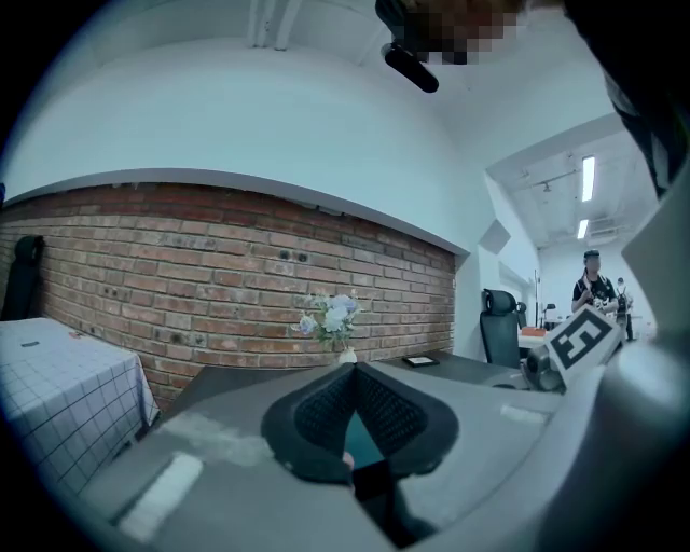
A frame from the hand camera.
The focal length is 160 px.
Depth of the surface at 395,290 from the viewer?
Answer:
~78.4 centimeters
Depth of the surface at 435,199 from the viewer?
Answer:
~80.5 centimeters
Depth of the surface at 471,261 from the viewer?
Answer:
~92.4 centimeters
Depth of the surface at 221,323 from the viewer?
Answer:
~46.8 centimeters
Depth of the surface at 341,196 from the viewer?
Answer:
~55.4 centimeters
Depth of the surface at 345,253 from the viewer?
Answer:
~69.1 centimeters
